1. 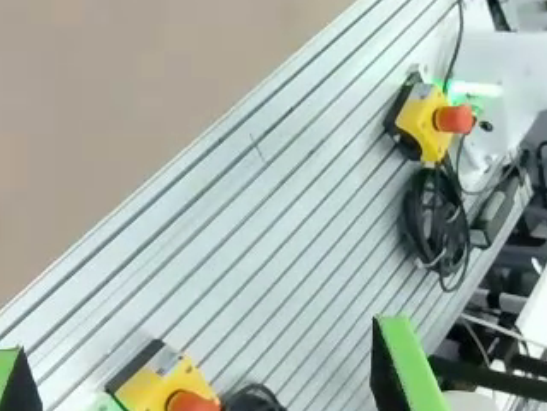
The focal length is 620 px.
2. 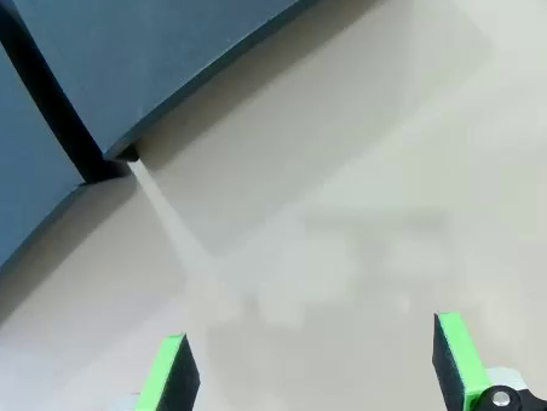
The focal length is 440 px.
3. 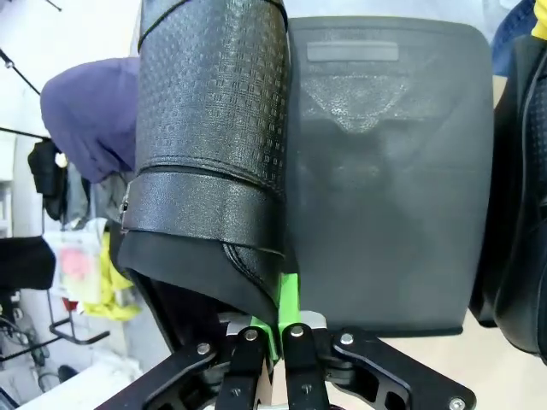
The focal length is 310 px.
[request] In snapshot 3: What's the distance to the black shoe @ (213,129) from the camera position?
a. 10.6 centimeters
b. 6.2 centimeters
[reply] a.
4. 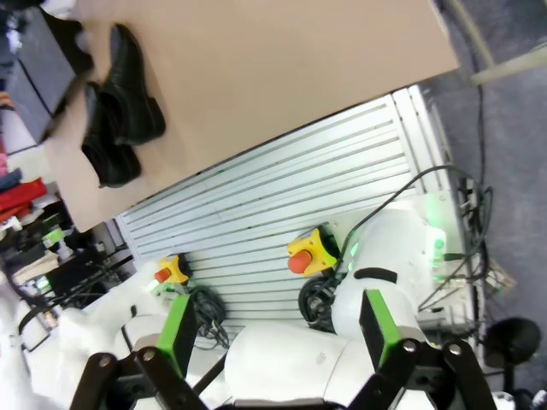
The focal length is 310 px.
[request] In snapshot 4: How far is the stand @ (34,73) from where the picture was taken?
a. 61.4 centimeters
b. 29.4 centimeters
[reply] a.
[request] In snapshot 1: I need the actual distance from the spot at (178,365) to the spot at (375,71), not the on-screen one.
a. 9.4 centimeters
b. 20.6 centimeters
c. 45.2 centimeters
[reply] c.
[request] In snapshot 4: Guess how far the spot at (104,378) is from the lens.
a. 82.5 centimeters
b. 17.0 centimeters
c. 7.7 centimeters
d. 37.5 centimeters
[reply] c.
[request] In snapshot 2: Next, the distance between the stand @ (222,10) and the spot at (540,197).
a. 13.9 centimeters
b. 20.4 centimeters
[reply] b.
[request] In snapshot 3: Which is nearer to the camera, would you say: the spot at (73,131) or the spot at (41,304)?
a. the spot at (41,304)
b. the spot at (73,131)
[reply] b.
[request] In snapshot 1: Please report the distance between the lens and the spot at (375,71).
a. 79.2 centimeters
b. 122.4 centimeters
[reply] a.
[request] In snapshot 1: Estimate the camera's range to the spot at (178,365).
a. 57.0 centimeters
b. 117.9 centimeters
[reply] a.
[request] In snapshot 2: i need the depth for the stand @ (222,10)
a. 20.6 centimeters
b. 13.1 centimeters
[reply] a.
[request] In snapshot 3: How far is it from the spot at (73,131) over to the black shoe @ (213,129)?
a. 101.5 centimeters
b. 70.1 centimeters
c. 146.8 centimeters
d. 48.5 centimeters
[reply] b.
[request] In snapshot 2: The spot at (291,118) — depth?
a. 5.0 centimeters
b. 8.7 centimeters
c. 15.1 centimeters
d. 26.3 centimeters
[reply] d.
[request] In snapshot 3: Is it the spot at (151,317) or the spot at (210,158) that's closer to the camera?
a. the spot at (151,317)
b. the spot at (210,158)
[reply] b.
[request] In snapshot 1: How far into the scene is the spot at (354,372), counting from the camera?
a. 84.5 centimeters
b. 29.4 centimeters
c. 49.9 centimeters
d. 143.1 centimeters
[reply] a.
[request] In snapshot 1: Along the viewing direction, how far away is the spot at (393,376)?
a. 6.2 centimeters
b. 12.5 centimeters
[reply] b.
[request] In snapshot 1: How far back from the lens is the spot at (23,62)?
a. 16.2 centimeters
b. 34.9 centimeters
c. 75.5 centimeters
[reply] b.
